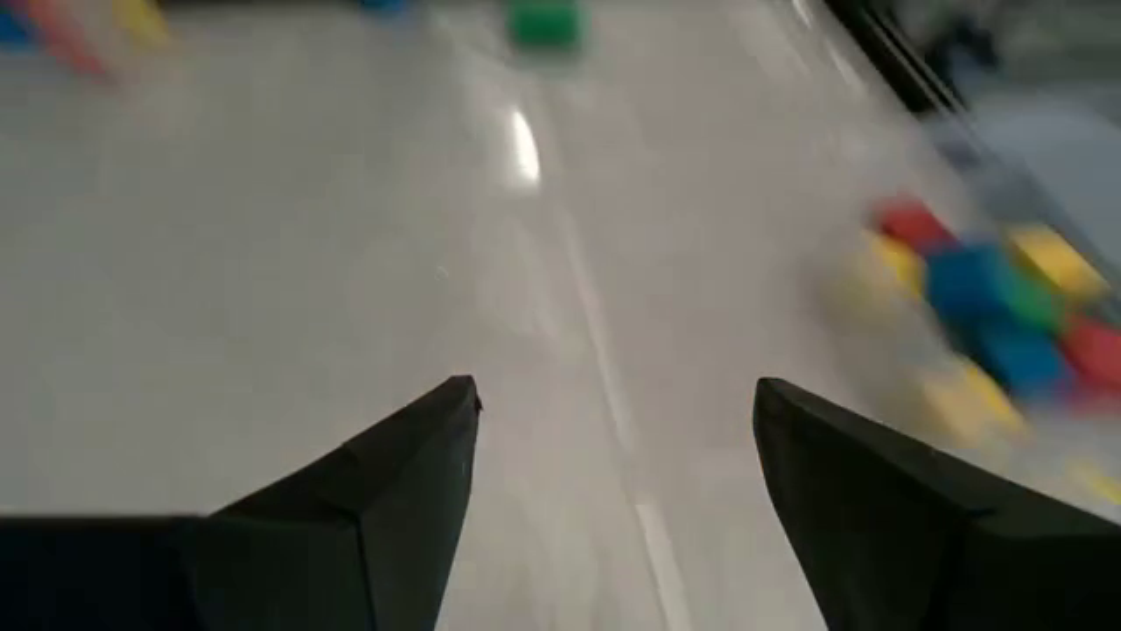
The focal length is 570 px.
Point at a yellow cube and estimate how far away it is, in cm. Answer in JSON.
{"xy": [1044, 251], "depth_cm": 29.4}
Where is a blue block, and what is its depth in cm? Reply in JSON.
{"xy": [1018, 353], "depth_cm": 26.0}
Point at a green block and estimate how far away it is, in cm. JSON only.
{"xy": [535, 28], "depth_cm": 42.1}
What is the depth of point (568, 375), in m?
0.29
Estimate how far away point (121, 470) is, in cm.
25.4
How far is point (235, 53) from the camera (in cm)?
42.2
